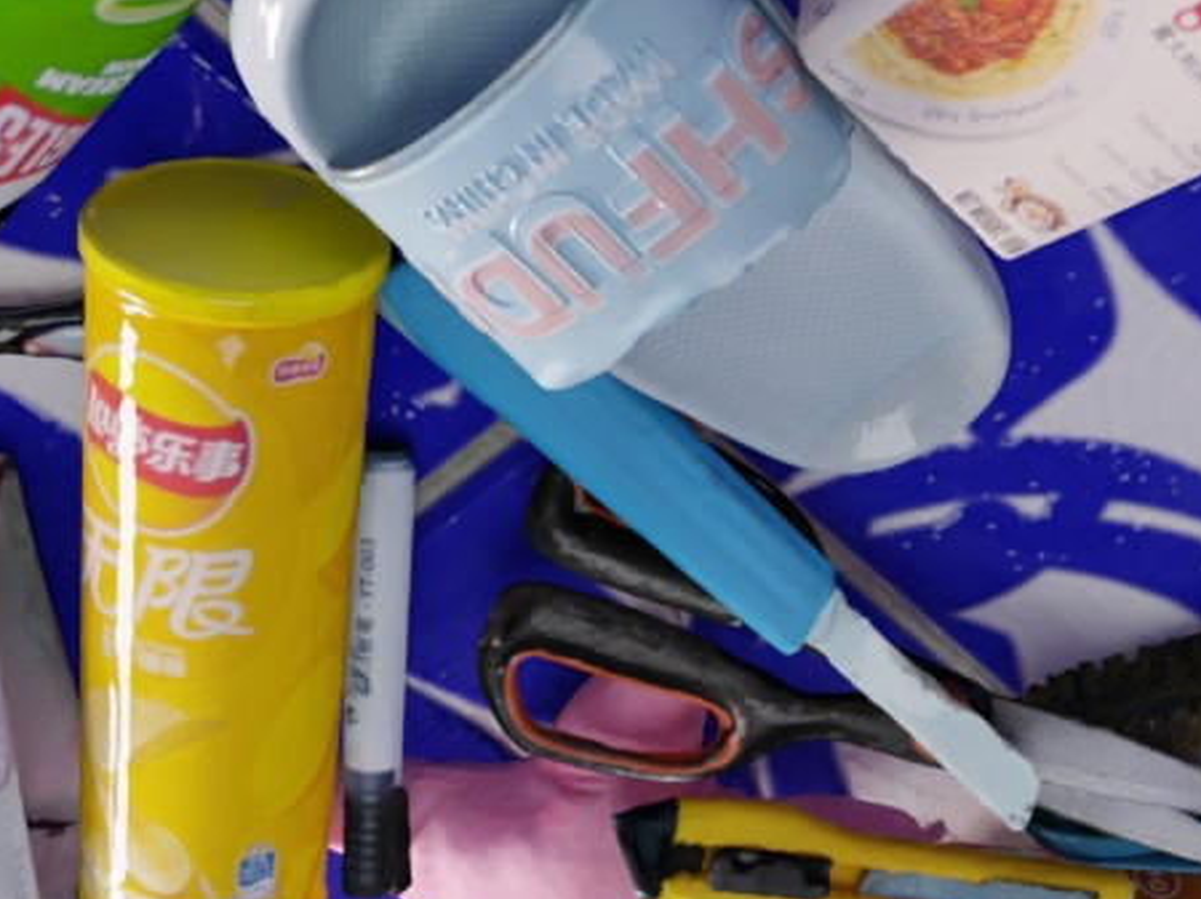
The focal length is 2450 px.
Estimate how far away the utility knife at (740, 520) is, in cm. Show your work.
Edge pixels: (402, 261), (1041, 799)
Physical span across the line of sight ~ 21.5 cm
Apparent span = sqrt((1041 - 402)**2 + (799 - 261)**2) = 835 px
Depth = focal length * physical span / apparent span = 2450 * 21.5 / 835 = 63.1 cm
